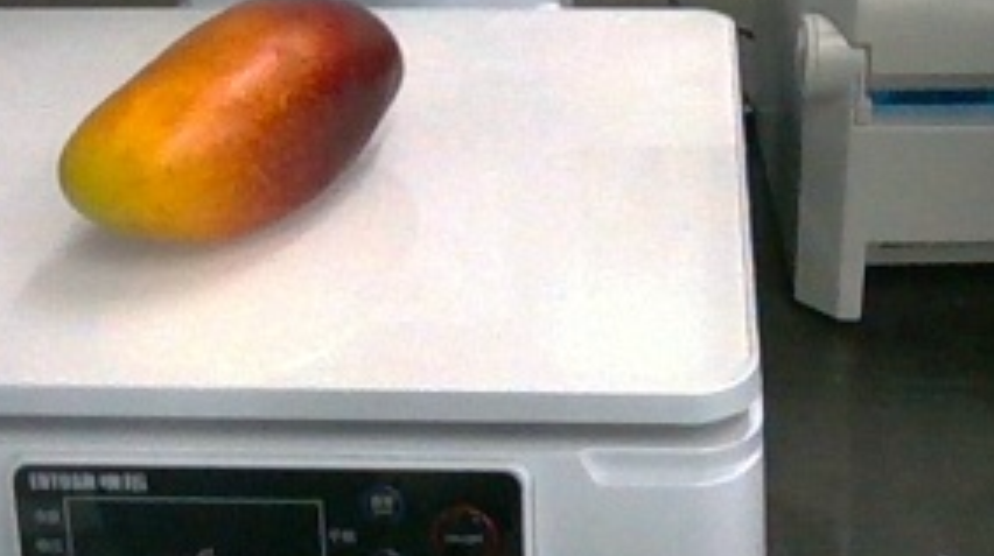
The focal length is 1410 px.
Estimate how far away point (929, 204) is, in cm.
51.5
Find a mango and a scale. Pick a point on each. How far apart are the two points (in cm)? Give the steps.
Mango: at (229, 134), depth ≈ 39.0 cm
Scale: at (120, 417), depth ≈ 35.6 cm
Offset across the image ≈ 7.8 cm
Depth offset = 39.0 - 35.6 = 3.4 cm
Straight-line distance = √(offset across the image² + depth offset²) = √(7.8² + 3.4²) = 8.5 cm
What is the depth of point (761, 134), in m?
0.607
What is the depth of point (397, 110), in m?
0.504
